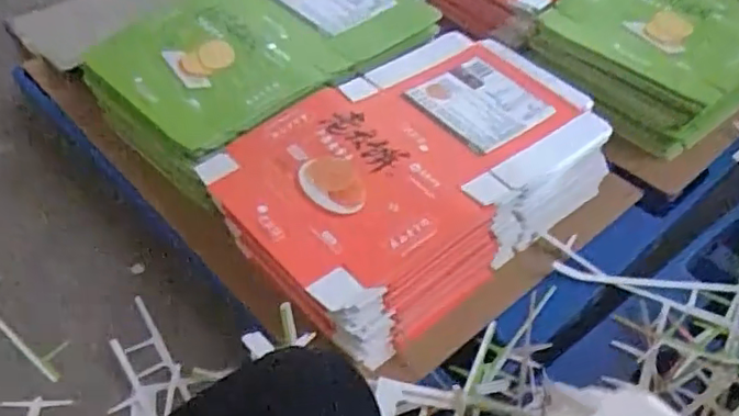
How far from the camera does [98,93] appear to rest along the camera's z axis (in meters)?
1.077

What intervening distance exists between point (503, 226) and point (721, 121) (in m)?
0.476

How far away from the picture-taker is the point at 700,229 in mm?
947

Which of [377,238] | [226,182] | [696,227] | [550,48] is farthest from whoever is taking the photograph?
[550,48]

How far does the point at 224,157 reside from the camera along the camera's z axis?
2.908ft

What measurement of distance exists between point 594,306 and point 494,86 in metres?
0.336

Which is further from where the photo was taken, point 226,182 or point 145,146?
point 145,146

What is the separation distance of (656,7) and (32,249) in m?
1.120

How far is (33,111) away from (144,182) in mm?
292

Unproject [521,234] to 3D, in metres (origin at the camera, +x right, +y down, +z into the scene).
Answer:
(0.205, 0.036, 0.891)

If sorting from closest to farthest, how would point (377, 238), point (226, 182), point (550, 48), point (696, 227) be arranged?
point (377, 238) < point (226, 182) < point (696, 227) < point (550, 48)

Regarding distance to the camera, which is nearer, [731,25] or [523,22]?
[731,25]

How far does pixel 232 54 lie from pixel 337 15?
0.709 ft

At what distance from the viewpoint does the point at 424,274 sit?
0.773m

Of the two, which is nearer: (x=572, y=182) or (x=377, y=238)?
(x=377, y=238)

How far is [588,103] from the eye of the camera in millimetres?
912

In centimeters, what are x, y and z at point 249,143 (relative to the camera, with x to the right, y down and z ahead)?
(-15.4, -8.3, 90.5)

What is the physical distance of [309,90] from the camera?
966mm

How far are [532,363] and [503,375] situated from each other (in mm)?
43

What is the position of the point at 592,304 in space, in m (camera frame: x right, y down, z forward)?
(0.297, 0.128, 0.869)

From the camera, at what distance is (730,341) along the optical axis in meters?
0.810

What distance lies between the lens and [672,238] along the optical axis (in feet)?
3.054

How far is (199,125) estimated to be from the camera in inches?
37.27
